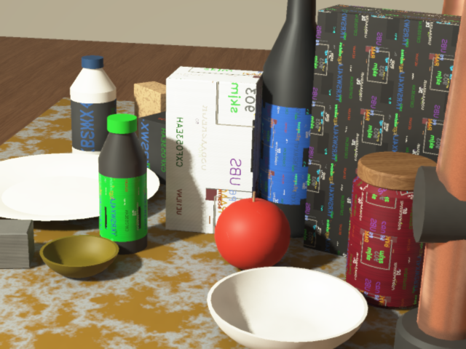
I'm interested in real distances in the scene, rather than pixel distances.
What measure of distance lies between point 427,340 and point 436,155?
219 mm

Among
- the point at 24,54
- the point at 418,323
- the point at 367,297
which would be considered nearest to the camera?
the point at 418,323

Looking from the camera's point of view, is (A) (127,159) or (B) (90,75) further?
(B) (90,75)

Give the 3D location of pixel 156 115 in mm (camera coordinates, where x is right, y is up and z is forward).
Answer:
(-101, 77, 1110)

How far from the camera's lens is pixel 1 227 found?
84.6 cm

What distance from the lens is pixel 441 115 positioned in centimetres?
80.6

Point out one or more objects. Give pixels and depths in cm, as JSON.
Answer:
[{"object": "bottle", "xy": [91, 106], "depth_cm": 115.3}]

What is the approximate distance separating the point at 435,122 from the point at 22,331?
0.428 meters

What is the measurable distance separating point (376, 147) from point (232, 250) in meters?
0.178

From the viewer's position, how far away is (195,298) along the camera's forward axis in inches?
31.42

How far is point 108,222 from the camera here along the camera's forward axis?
879mm

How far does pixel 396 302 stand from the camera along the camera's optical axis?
0.780 meters

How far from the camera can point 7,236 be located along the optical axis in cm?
83.4

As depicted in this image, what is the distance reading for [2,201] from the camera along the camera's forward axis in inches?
39.92

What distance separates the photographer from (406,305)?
78.3 centimetres

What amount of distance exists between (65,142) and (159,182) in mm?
233

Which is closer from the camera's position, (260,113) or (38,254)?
(38,254)

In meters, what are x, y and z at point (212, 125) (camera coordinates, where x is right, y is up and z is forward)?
(-0.022, 0.053, 0.906)
